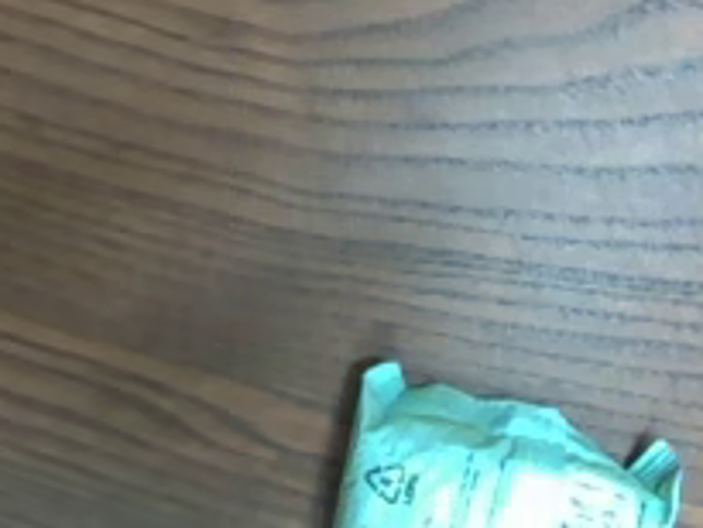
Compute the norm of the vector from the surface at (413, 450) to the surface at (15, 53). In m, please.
about 0.141 metres
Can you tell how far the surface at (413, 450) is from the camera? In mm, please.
about 269 millimetres
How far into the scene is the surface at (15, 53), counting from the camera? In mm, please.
about 278 millimetres
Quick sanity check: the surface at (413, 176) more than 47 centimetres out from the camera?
no
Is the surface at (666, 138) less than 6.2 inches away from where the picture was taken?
no
